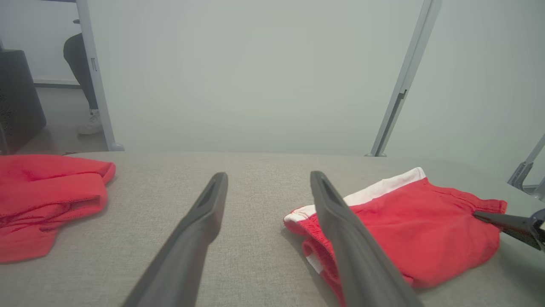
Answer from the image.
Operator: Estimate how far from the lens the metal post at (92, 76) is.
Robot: 57.7 cm
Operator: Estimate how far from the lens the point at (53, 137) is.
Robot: 122.7 cm
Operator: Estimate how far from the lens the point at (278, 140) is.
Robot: 76.6 cm
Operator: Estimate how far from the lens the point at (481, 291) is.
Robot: 20.7 cm
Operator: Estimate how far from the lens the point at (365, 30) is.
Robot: 63.1 cm
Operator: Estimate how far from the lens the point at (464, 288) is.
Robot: 21.0 cm
